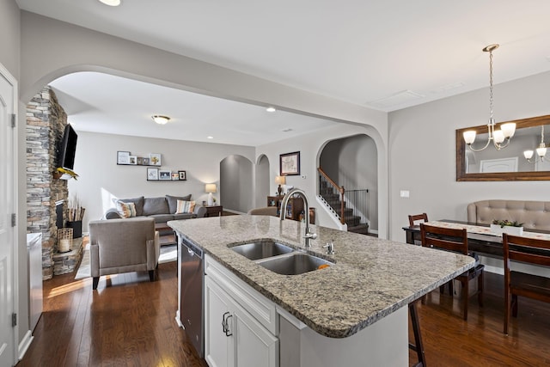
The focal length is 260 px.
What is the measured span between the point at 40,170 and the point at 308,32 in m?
3.87

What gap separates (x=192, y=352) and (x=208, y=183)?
21.3 feet

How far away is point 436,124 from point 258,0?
3.48 meters

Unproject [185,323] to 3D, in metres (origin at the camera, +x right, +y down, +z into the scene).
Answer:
(-0.76, 1.18, 2.15)

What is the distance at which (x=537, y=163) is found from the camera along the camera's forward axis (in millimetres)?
3123

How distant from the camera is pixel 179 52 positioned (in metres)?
2.59

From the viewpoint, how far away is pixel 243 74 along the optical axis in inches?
119

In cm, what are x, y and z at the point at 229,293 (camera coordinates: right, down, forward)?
(-24, 59, 137)

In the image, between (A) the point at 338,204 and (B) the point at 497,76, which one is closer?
(B) the point at 497,76

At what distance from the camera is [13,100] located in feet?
5.84

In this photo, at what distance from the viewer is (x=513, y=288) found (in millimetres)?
2164

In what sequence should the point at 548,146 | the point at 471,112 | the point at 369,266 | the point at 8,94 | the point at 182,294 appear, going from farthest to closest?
the point at 471,112 → the point at 548,146 → the point at 182,294 → the point at 8,94 → the point at 369,266

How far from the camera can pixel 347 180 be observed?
737cm

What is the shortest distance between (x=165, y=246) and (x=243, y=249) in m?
4.05

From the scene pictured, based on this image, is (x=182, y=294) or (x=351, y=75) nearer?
(x=182, y=294)

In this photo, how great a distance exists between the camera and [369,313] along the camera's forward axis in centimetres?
81

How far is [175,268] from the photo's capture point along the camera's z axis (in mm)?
3920

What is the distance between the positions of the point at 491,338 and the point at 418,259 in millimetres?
1530

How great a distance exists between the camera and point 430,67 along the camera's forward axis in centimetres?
294

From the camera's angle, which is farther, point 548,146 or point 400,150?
point 400,150

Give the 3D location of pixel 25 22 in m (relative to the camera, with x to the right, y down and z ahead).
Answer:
(-1.90, -1.22, 1.94)

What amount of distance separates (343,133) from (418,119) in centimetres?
160

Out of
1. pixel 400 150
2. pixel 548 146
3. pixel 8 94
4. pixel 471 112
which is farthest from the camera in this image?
pixel 400 150
